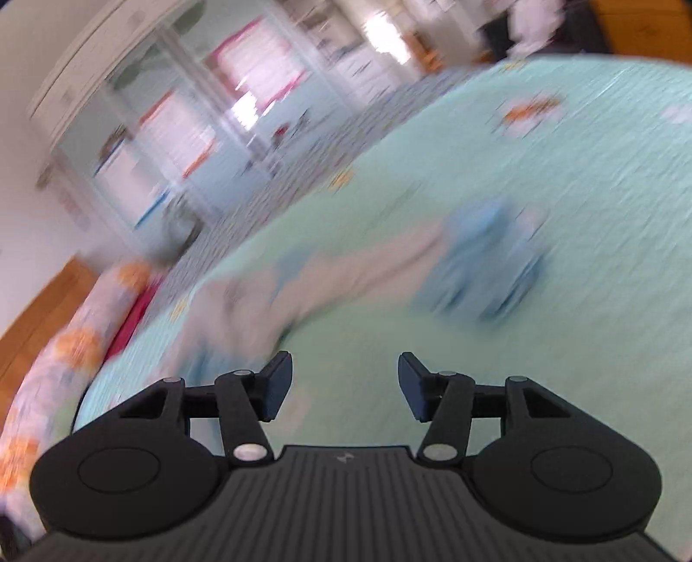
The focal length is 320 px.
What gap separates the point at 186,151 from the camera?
80.38 inches

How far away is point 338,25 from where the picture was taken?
2.12 m

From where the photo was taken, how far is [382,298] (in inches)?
12.75

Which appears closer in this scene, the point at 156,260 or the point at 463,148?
the point at 463,148

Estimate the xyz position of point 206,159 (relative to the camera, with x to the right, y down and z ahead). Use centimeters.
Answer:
(-104.2, -91.0, 210.7)

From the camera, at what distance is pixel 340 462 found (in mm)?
55

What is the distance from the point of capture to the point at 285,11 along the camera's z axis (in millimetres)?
1741

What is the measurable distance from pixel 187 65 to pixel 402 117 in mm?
1887

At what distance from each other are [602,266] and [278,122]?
7.553 feet

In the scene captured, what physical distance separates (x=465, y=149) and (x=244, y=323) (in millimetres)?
441

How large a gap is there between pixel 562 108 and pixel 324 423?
1.741ft

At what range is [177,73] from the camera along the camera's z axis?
1.72 metres

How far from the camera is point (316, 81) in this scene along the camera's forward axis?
1959 mm

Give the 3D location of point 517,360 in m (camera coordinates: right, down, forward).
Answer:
(0.111, 0.051, 0.188)

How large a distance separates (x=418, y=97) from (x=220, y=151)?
1679 mm

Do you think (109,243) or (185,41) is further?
(109,243)

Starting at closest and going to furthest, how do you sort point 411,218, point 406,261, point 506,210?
point 506,210 < point 406,261 < point 411,218

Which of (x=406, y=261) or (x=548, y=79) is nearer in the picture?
(x=406, y=261)

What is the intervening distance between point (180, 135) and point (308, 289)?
87.55 inches

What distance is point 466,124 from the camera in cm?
52.7

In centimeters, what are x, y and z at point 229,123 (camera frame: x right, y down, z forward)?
(-85.0, -114.0, 200.9)

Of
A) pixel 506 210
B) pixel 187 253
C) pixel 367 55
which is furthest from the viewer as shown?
pixel 367 55

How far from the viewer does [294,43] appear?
1.79 m
